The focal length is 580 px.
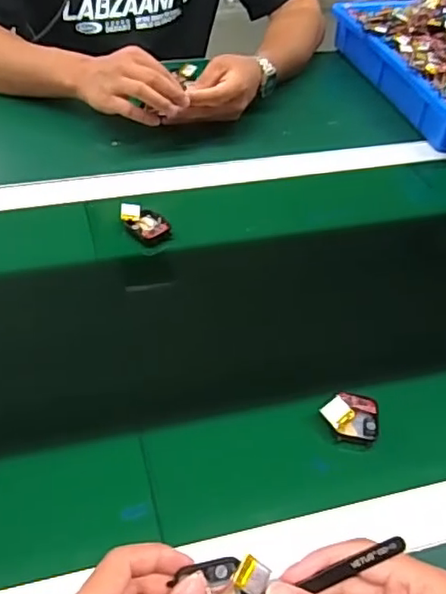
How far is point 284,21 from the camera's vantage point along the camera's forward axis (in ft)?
2.86

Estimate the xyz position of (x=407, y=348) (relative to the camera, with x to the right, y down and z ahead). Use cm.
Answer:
(44.3, 13.1, 143.1)

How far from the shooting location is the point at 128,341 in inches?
45.39

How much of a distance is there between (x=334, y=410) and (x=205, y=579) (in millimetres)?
177

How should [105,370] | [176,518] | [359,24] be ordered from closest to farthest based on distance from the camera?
1. [176,518]
2. [359,24]
3. [105,370]

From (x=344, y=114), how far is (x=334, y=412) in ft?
1.67

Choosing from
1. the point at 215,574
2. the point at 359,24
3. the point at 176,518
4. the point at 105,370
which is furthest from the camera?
the point at 105,370

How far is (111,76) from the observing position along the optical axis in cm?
67.1

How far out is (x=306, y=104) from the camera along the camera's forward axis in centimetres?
83.3

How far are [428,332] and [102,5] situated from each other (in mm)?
1001

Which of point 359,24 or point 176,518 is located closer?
point 176,518

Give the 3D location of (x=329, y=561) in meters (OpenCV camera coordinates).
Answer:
(0.060, 0.152, 0.326)

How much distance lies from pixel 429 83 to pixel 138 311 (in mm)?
654

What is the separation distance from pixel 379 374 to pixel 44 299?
33.59 inches

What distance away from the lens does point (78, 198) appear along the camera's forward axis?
2.091 ft

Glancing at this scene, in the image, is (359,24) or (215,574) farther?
(359,24)

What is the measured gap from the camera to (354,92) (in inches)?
34.47

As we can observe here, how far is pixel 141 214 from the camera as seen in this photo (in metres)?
0.63

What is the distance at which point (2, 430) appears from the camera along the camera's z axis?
0.96 meters

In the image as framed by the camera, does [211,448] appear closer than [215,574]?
No

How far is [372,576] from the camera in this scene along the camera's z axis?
1.058ft

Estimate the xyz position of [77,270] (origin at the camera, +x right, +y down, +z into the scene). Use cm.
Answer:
(-26.7, -4.5, 104.2)

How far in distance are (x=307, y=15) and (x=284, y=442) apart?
0.68 meters
